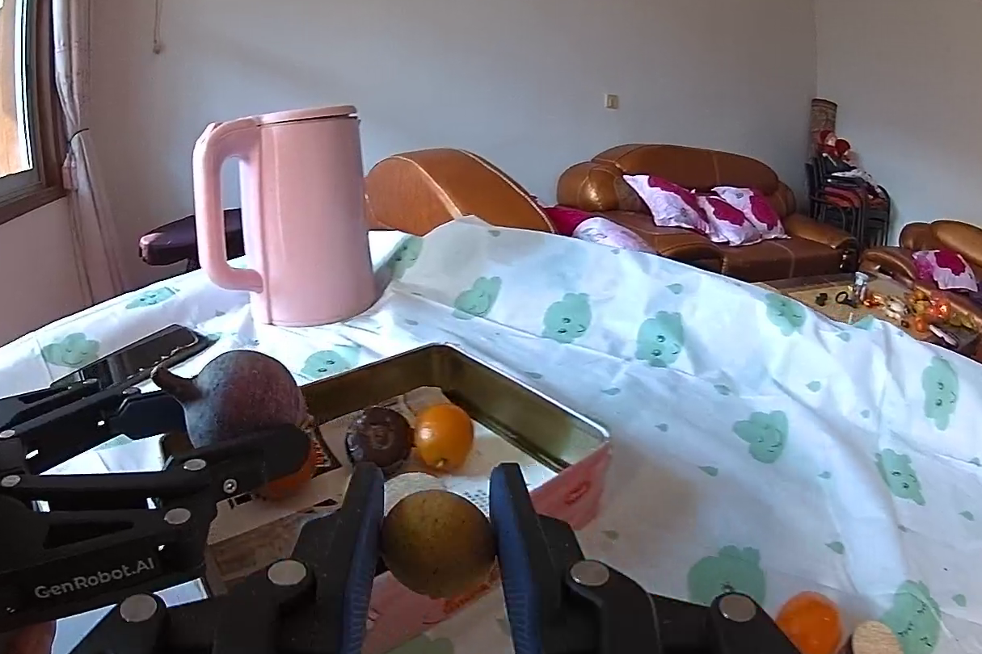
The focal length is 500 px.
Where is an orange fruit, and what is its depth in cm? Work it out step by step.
Location: (446, 429)
Edge pixels: (444, 404), (444, 470)
Size in pixels = 470 - 404 = 66 px
Actual size: about 3.8 cm
Depth = focal length * actual size / size in pixels = 500 * 3.8 / 66 = 28.8 cm
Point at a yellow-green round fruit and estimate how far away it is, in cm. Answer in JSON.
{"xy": [436, 542], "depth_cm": 10.1}
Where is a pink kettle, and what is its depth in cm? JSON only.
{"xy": [306, 273], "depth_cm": 46.7}
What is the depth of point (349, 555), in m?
0.084
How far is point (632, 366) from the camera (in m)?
0.384
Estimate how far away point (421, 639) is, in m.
0.184
